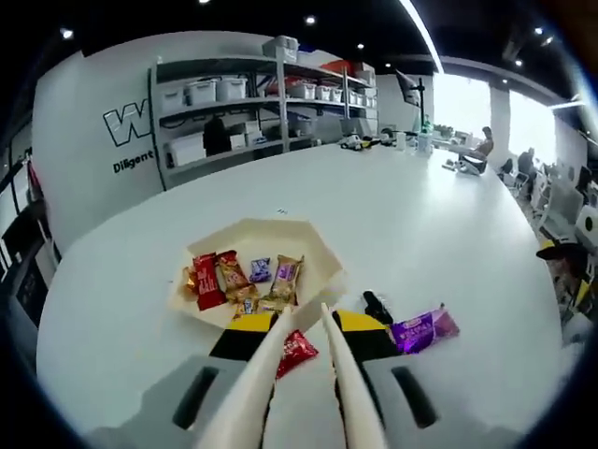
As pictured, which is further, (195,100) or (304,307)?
(195,100)

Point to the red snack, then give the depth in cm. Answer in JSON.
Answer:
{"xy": [297, 352], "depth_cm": 14.0}

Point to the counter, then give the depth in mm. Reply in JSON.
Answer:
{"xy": [430, 234], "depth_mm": 287}

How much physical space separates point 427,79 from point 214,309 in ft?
19.34

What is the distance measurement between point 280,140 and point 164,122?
1.40m

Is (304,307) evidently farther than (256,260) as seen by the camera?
No

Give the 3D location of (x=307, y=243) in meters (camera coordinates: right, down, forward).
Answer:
(0.006, 0.027, 0.272)

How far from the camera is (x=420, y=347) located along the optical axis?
0.13 meters

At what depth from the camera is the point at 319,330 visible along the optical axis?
0.17 meters

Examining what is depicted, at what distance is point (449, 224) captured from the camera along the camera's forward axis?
30.9 centimetres

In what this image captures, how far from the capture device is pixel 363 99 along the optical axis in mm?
3253

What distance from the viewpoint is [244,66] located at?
178.1cm

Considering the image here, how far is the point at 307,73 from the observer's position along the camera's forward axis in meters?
2.44

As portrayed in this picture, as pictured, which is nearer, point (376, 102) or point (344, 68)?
point (344, 68)

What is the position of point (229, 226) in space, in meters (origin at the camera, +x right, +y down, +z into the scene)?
(-0.114, 0.004, 0.289)

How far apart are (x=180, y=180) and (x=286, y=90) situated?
75.60 inches

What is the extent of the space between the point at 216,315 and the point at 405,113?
17.275 feet

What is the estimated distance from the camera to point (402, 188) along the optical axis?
0.48 m

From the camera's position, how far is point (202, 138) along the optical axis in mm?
1721

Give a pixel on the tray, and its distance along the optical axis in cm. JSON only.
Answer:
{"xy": [318, 245], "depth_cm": 25.4}
